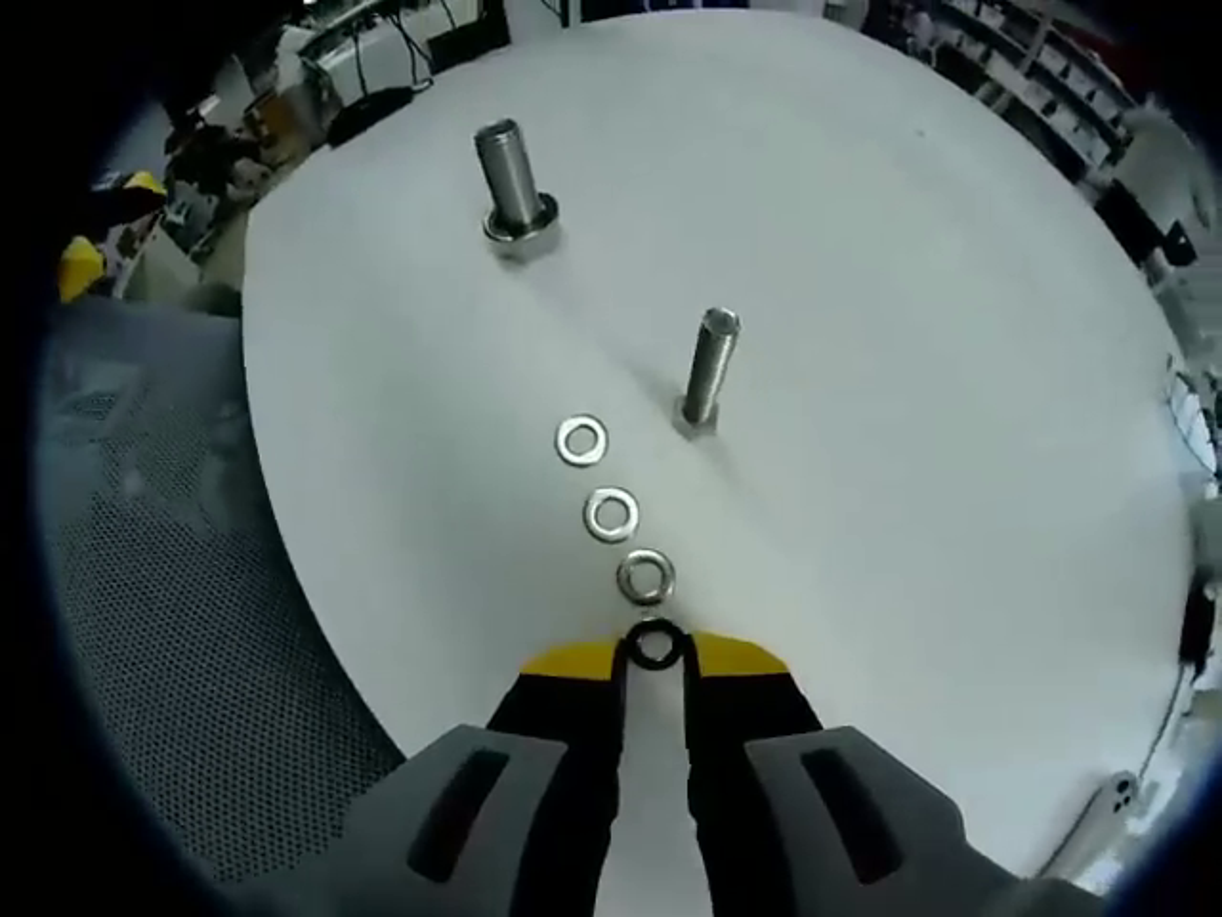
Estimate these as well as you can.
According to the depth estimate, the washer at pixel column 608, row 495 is 5.6 inches from the camera.
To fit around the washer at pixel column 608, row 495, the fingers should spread 0.7 inches.
